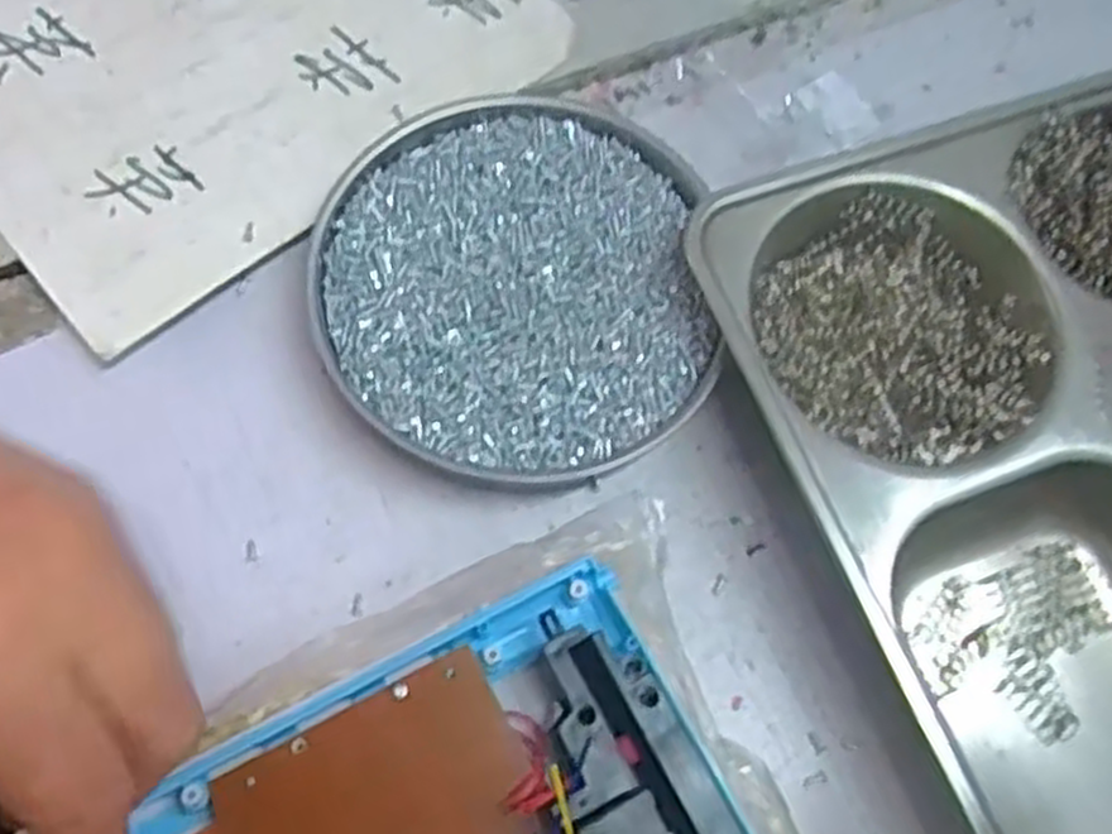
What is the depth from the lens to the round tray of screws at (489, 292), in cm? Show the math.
Opposite edges: (312, 334), (722, 334)
True size parallel to the image plane ≈ 13.6 cm
Size in pixels = 722 - 312 = 410 px
Focal length ≈ 1010 px
Depth = focal length * true size / size in pixels = 1010 * 13.6 / 410 = 33.5 cm
